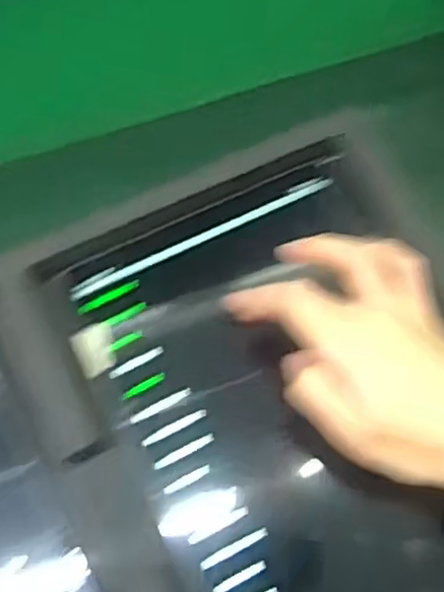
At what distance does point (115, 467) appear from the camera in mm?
348

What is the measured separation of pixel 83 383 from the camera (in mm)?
360

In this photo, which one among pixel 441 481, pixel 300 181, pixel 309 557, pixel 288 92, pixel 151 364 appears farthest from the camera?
pixel 288 92

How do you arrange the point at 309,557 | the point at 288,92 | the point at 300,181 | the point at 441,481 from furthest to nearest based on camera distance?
the point at 288,92, the point at 300,181, the point at 309,557, the point at 441,481

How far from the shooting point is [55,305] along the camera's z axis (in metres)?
0.37

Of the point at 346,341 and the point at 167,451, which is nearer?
the point at 346,341

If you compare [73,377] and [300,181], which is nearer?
[73,377]

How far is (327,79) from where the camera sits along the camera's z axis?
48.2 cm

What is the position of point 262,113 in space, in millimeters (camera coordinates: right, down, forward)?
(28, -126, 484)

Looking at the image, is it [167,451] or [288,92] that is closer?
[167,451]

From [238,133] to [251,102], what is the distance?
0.02 m

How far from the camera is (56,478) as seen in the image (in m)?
0.34

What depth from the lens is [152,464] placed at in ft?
1.15

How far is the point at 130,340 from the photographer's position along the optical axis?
369 mm

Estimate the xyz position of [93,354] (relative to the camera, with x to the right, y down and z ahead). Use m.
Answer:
(-0.066, 0.031, 0.366)

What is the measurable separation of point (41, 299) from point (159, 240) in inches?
2.81

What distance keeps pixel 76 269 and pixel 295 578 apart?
0.19 metres

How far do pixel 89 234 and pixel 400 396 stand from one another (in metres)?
0.19

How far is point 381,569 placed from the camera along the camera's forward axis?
329 mm

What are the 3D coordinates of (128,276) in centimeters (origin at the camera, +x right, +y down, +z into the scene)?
(-5.1, -1.0, 38.7)

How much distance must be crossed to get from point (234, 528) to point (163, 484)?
0.04 metres

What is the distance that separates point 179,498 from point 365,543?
0.09 meters

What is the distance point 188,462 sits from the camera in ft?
1.15
